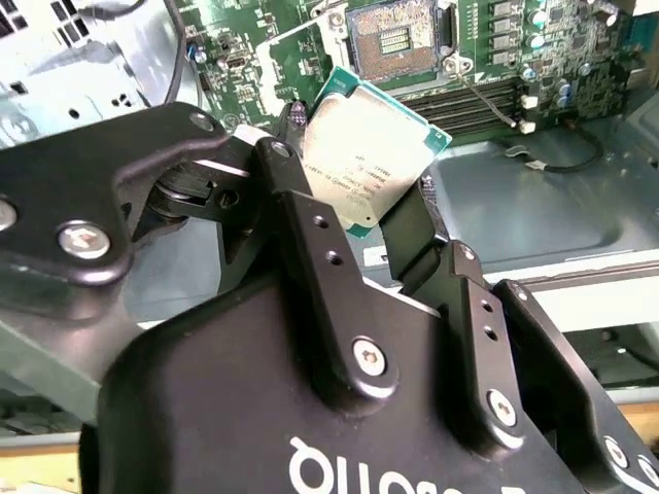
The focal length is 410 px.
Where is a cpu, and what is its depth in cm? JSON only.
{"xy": [376, 166], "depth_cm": 14.7}
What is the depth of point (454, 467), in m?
0.068
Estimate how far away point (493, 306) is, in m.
0.103
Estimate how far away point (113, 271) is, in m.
0.061
